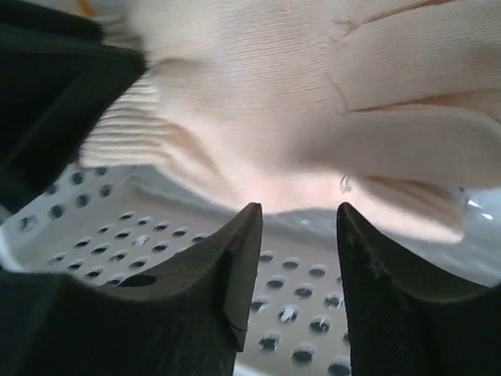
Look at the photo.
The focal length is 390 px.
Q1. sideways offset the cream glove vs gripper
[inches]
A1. 0.4in right

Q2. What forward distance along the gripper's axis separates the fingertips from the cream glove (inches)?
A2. ~1.4in

